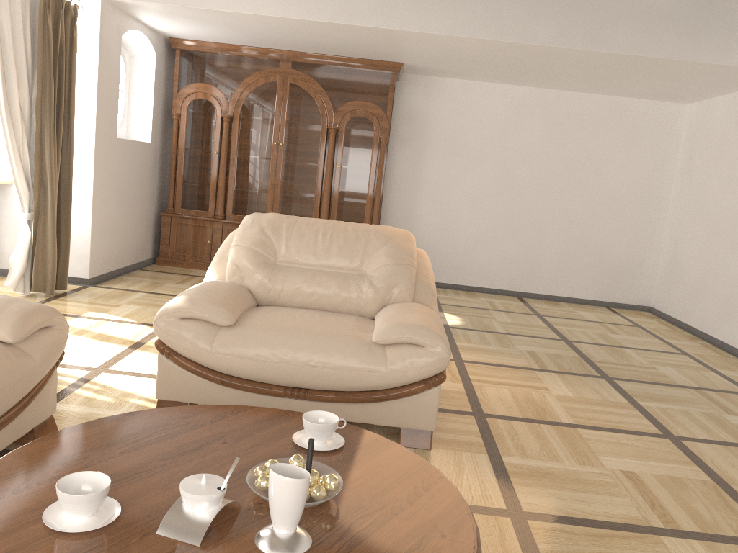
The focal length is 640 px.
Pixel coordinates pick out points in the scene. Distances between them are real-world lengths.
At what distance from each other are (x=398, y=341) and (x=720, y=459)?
1.71 m

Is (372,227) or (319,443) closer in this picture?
(319,443)

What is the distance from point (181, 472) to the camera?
1560mm

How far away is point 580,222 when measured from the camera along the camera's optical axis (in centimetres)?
711

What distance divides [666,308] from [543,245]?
1441 millimetres

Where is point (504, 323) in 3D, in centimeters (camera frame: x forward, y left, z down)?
(569, -120, 42)

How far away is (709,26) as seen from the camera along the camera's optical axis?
16.0ft

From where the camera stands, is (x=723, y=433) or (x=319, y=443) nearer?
(x=319, y=443)

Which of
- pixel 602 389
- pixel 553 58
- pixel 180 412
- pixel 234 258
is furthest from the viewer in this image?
pixel 553 58

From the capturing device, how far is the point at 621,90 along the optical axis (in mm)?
6504

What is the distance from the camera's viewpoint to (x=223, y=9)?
498cm

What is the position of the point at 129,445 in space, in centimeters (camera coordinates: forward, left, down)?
(167, 63, 44)

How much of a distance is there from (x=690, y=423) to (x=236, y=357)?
253 centimetres

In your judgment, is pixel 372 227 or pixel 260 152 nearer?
pixel 372 227

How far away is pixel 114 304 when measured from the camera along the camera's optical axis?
15.8ft

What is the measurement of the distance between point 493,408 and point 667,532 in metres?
1.21

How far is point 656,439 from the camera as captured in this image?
3250 millimetres

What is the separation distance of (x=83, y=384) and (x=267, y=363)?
105 cm

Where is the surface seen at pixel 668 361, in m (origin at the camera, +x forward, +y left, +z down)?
(4.94, -2.32, 0.66)

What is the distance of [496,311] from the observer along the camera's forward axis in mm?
6224

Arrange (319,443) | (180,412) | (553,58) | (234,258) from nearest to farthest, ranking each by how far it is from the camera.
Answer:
(319,443) < (180,412) < (234,258) < (553,58)

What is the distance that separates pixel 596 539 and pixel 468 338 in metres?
2.78

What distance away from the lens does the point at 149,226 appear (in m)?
6.57
